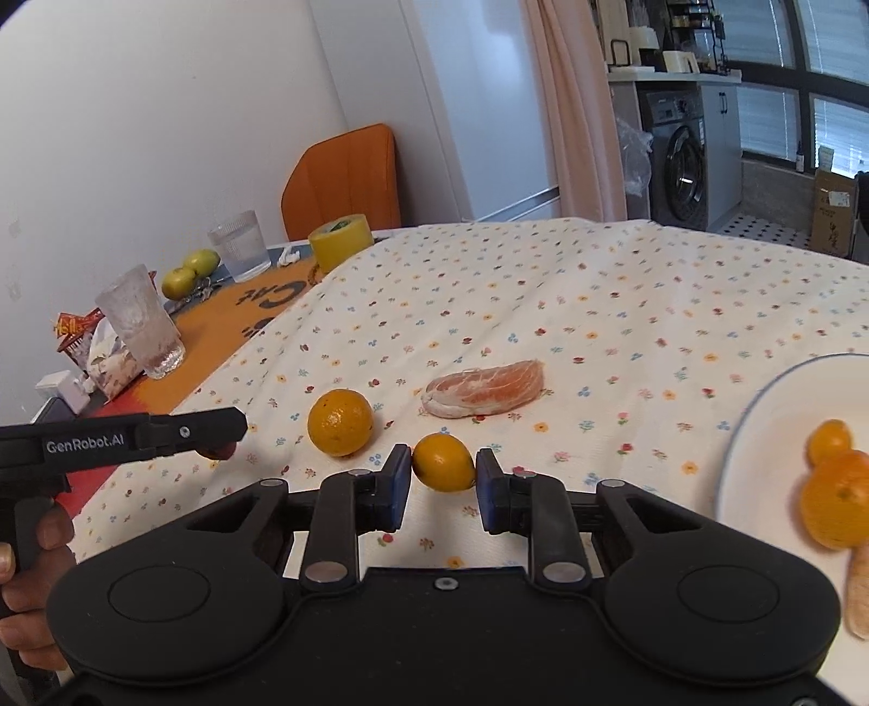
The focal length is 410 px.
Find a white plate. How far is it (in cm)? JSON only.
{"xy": [761, 413], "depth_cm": 13.5}
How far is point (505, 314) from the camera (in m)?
0.310
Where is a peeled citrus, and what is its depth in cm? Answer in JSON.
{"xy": [485, 390], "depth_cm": 22.1}
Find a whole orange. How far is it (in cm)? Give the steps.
Position in the image: (341, 422)
Opposite edges: (340, 389), (340, 457)
Size in the image = 457 − 389 = 68 px
True size ≈ 3.9 cm
Depth = focal length × true size / size in the image = 410 × 3.9 / 68 = 23.5 cm
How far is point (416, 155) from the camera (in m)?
0.945
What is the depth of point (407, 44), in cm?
72.9
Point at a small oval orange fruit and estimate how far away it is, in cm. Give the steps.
Position in the image: (444, 462)
Opposite edges: (443, 433), (446, 492)
Size in the image = √((446 − 443)² + (492 − 433)²) = 59 px
True size ≈ 2.1 cm
Depth = focal length × true size / size in the image = 410 × 2.1 / 59 = 14.6 cm
